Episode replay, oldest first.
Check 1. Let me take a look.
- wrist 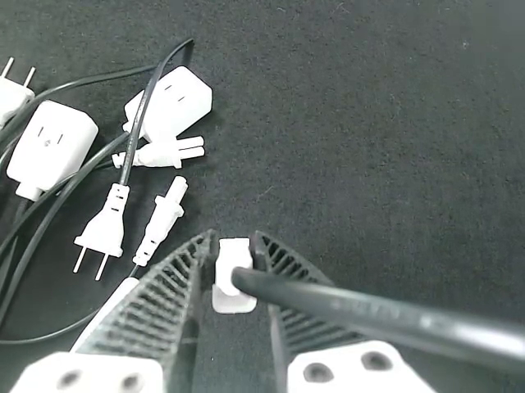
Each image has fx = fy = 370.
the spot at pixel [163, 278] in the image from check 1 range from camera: 10 centimetres.
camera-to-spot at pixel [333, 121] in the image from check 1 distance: 25 centimetres.
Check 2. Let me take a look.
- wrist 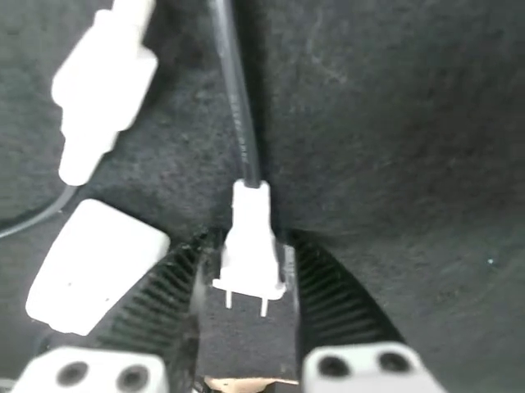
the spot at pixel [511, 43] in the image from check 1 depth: 29 centimetres.
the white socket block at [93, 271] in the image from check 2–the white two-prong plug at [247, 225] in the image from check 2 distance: 5 centimetres.
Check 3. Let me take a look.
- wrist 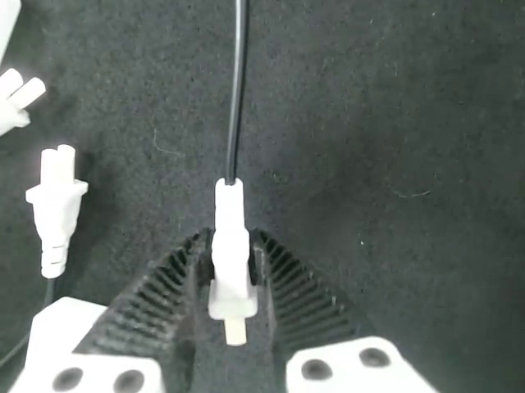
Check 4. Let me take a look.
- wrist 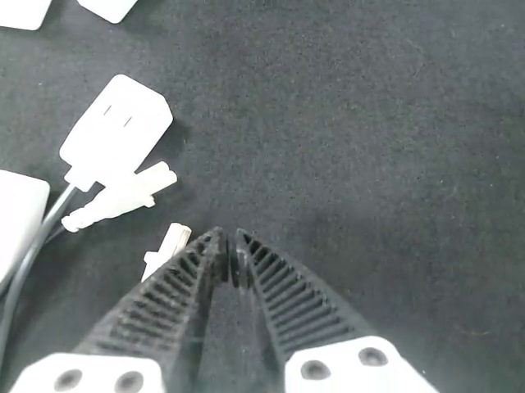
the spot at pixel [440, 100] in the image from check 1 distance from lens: 26 centimetres.
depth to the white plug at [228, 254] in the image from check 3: 12 centimetres.
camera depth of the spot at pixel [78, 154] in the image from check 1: 21 centimetres.
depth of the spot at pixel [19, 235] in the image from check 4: 16 centimetres.
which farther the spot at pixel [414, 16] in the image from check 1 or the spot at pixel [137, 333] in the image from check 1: The spot at pixel [414, 16] in the image from check 1.
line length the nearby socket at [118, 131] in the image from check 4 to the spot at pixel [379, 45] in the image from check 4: 14 centimetres.
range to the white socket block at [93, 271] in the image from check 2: 11 centimetres.
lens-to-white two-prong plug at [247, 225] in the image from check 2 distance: 11 centimetres.
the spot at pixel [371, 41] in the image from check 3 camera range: 14 centimetres.
